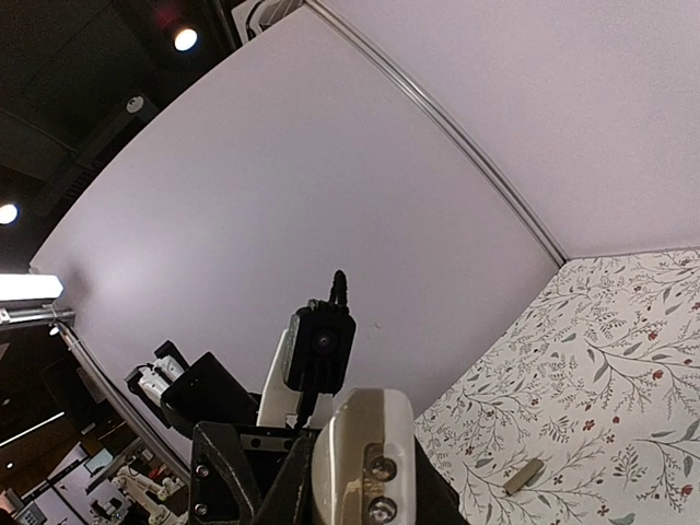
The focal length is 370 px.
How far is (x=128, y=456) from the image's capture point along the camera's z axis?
0.857 meters

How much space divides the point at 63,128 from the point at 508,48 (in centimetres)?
288.1

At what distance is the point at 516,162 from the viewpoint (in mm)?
737

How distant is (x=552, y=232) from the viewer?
31.44 inches

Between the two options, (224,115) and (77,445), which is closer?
(224,115)

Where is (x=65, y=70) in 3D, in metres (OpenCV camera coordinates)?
(-1.880, -1.254, 1.722)

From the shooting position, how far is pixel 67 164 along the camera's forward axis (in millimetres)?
2276

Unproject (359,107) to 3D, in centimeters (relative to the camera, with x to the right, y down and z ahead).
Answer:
(1.8, -35.9, 82.4)

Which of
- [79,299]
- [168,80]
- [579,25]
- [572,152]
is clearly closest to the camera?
[579,25]

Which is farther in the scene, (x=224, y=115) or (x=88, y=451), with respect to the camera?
(x=88, y=451)

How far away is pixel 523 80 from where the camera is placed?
546 millimetres

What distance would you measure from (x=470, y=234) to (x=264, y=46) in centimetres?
68.5

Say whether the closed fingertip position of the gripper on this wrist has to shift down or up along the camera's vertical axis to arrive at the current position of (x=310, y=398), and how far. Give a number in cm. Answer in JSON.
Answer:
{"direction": "down", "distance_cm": 2.9}

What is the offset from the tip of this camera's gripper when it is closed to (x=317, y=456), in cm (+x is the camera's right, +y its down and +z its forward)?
(-0.9, -1.0, -1.9)

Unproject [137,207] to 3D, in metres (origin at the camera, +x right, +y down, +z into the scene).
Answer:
(-0.501, -0.127, 0.770)

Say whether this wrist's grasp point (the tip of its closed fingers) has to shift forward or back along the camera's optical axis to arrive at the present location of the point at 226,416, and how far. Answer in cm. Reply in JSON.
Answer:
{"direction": "forward", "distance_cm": 16.0}

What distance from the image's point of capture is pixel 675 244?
18.17 inches

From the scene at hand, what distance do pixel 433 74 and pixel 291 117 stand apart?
337 mm

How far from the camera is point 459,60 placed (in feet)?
2.100

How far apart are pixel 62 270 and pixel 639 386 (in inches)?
45.41

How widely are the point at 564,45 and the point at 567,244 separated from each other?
49.3 cm

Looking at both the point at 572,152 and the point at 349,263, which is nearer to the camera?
the point at 572,152

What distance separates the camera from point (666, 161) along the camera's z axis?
0.395m

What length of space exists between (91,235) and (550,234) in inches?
43.95

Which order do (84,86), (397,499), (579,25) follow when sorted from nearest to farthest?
(397,499) < (579,25) < (84,86)

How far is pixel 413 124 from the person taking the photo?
2.732 feet

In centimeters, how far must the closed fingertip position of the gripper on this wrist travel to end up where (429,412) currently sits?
70.2
